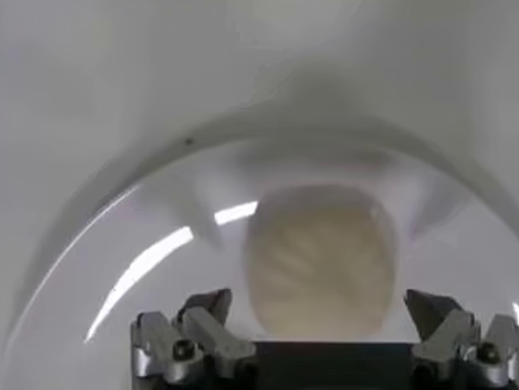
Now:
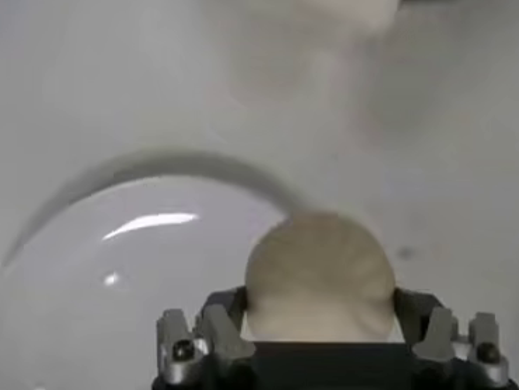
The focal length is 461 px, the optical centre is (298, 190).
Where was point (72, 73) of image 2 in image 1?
[22, 32]
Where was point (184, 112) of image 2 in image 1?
[209, 41]
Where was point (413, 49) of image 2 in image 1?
out of view
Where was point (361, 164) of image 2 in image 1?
[506, 41]
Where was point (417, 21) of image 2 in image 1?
out of view
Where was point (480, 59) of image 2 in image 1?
out of view
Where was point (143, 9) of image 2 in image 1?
out of view
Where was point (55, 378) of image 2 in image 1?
out of view
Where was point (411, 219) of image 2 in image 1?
out of view
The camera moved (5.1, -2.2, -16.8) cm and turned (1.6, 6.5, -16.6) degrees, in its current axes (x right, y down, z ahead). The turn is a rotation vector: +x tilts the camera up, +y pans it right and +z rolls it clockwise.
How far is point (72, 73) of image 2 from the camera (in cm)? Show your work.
Match in image 1: (22, 32)
Lens distortion: small
Without the rotation = (22, 32) rotated by (-1.6, -6.5, 16.6) degrees = (11, -49)
Parallax in y = -49 - 73 = -122 px
Pixels from centre = -49 - 190 = -239 px
Depth = (focal length · move down - pixels from centre · move ahead) / parallax = (461 · (-2.2) - (-239) · (-16.8)) / (-122) = (-1014.2 - 4015.2) / (-122) = -5029.4 / (-122) = 41.2 cm
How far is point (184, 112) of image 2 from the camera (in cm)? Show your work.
Match in image 1: (209, 41)
Lens distortion: small
Without the rotation = (209, 41) rotated by (-1.6, -6.5, 16.6) degrees = (201, 25)
Parallax in y = 25 - 112 = -87 px
Pixels from centre = 25 - 190 = -165 px
Depth = (focal length · move down - pixels from centre · move ahead) / parallax = (461 · (-2.2) - (-165) · (-16.8)) / (-87) = (-1014.2 - 2772) / (-87) = -3786.2 / (-87) = 43.5 cm
